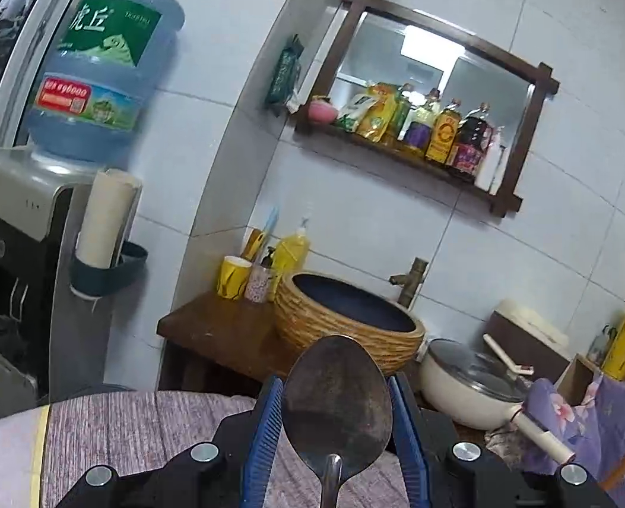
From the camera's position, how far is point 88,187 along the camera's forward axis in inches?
22.42

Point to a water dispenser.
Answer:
[32, 259]

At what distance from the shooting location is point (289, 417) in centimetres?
11.6

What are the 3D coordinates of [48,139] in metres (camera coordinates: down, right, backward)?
(-0.241, -0.527, -0.560)

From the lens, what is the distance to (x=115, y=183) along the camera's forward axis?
55.2cm

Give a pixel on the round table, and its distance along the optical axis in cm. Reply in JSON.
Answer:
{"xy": [115, 444], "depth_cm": 36.0}

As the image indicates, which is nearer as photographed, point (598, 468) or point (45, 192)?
point (45, 192)

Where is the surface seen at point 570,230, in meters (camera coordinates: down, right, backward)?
(-0.102, 0.878, -1.022)

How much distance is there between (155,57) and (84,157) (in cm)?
24.7

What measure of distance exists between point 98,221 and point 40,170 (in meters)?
0.173

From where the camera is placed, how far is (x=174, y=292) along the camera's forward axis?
79.6 centimetres

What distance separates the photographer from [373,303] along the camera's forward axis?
1011mm

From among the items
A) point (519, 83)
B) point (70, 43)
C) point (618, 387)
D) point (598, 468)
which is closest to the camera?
point (70, 43)

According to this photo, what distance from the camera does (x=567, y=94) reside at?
0.959 m

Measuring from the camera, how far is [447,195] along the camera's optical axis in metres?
1.072

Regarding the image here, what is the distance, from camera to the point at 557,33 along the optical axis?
0.927 meters

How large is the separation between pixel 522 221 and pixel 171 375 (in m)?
1.149

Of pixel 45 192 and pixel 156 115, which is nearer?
pixel 45 192

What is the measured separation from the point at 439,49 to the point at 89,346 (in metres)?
1.329

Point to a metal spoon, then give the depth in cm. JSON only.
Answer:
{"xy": [335, 413], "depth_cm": 11.3}
